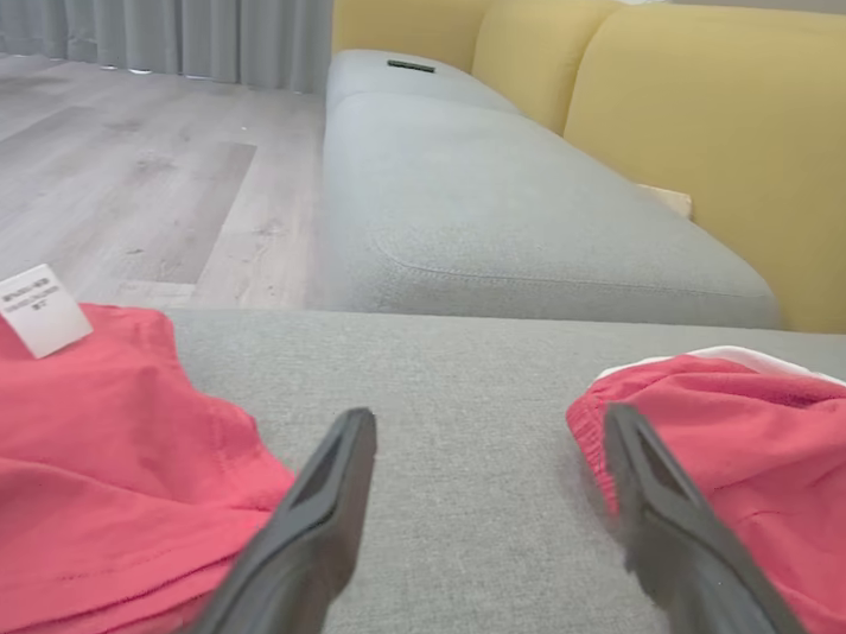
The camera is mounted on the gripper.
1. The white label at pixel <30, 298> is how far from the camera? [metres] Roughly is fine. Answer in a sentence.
The camera sees the white label at pixel <30, 298> at a depth of 0.23m.
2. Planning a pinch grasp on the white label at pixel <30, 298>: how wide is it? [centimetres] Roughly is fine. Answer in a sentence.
In reality, the white label at pixel <30, 298> is 3cm wide.
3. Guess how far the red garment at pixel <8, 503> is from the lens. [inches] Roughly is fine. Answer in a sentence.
Measured from the camera, the red garment at pixel <8, 503> is 7in away.
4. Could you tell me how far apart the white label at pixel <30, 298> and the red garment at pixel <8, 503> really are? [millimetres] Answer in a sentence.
The segment joining the white label at pixel <30, 298> and the red garment at pixel <8, 503> has a length of 95mm.
